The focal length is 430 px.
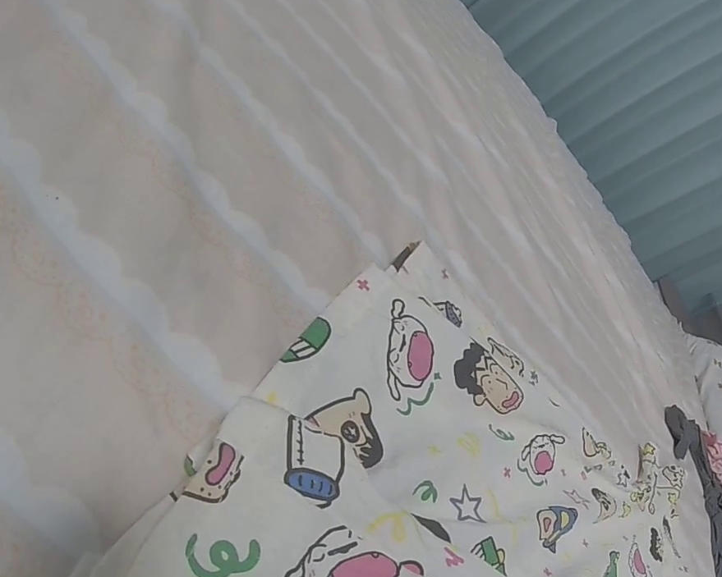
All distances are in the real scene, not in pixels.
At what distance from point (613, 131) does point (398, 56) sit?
119.6cm

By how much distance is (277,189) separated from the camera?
0.263 m

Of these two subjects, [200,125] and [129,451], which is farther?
[200,125]

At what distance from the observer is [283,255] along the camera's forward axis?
0.239m

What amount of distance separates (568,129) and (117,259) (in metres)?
1.569

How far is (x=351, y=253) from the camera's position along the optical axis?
274mm

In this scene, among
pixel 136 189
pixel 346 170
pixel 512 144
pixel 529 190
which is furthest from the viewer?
pixel 512 144

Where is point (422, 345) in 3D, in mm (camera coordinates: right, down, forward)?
(35, 32, 246)

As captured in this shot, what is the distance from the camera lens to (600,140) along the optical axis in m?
1.379

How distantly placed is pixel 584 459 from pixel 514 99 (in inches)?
33.22

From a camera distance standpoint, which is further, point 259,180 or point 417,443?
point 259,180

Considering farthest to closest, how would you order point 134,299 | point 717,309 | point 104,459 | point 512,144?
1. point 717,309
2. point 512,144
3. point 134,299
4. point 104,459

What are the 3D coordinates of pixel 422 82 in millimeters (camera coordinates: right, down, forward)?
(63, -255, 521)

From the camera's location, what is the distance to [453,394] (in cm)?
25.0

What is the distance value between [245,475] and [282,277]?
0.111 meters

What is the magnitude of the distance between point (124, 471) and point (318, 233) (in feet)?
0.554

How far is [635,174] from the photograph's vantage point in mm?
1386

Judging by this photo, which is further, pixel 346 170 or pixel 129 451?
pixel 346 170

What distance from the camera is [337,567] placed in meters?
0.133

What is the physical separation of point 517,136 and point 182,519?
2.538 feet

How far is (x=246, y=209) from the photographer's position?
239 millimetres

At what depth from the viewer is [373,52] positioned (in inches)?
18.36

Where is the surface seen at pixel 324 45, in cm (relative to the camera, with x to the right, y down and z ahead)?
(-4.3, -22.8, 40.2)
